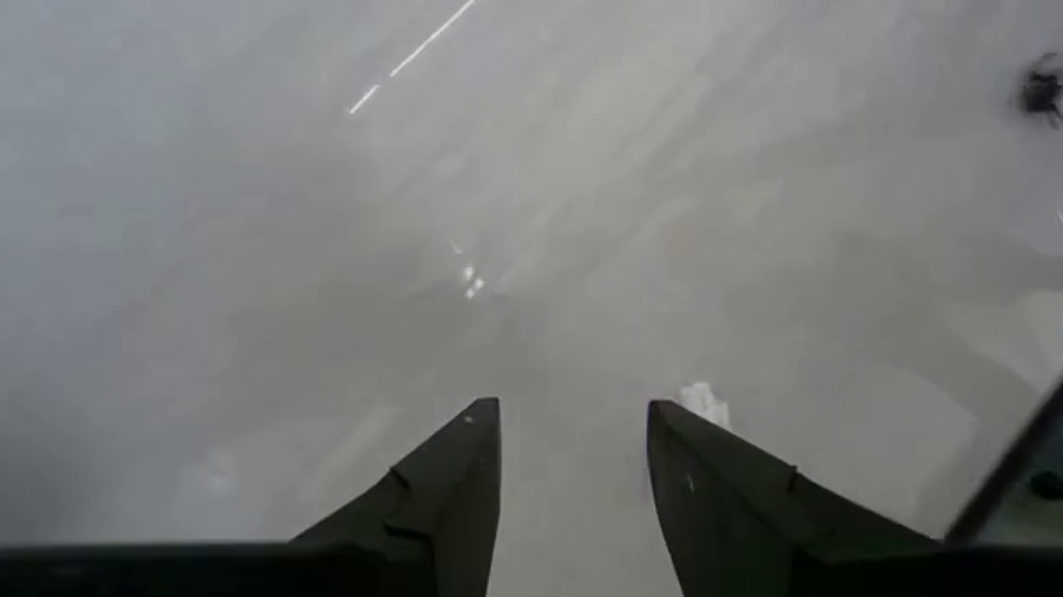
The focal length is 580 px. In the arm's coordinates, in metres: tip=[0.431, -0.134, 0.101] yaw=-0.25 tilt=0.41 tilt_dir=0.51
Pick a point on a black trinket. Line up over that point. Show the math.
Black trinket: pixel (1042, 85)
Where the gripper would land: (468, 360)
Error right in the picture ≈ 0.268 m
Error up in the picture ≈ 0.118 m
Picture right, in the arm's axes = (cos(yaw), sin(yaw)) = (cos(-0.25), sin(-0.25)) = (0.969, -0.247)
Picture up, in the arm's axes = (-sin(yaw), cos(yaw)) = (0.247, 0.969)
Move = error right × picture right + error up × picture up = 0.268 × (0.969, -0.247) + 0.118 × (0.247, 0.969) = (0.289, 0.048) m
Target = tip + move = (0.431, -0.134) + (0.289, 0.048) = (0.720, -0.086) m
Distance to move = √(0.289² + 0.048²) = 0.293 m
Lined up before moving (within 0.02 m)? 0.293 ≥ 0.02, so no
